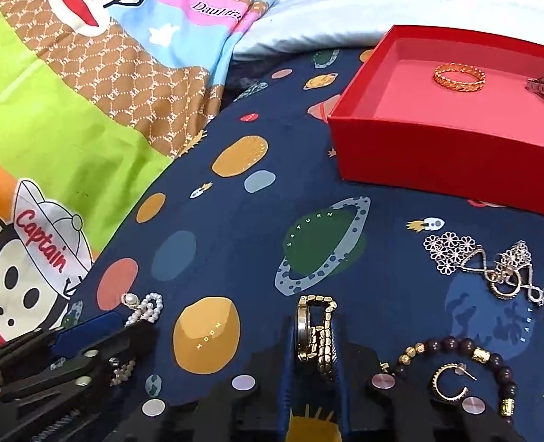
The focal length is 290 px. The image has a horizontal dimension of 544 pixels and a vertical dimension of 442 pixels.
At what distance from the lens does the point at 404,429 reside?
0.164 feet

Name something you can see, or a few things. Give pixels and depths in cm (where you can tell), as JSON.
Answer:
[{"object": "gold ring", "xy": [459, 75]}, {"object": "pearl bracelet", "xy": [146, 307]}, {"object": "gold hoop earring", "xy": [449, 382]}, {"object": "dark bead bracelet", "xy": [468, 348]}, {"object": "red box", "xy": [478, 162], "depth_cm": 12.4}, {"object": "bright cartoon quilt", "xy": [50, 101]}]

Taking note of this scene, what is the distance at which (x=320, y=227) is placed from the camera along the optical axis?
0.573 feet

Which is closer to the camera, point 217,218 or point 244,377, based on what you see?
point 244,377

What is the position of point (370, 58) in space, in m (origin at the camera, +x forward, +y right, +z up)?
(0.205, 0.074, 0.136)

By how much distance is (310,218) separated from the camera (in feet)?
0.596

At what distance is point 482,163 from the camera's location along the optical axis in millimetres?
123

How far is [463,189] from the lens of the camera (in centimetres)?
14.3

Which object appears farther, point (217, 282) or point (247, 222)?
point (247, 222)

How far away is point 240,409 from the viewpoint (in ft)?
0.221

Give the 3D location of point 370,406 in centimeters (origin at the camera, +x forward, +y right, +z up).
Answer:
(6.4, 2.5, -5.0)

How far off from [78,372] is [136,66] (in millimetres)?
428

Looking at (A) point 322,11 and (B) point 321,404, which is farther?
(A) point 322,11

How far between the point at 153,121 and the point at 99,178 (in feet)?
0.344

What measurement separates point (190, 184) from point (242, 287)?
5.05 inches

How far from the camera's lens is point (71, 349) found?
0.144m

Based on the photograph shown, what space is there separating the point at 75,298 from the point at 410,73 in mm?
405

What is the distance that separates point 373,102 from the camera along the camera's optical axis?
0.733 ft
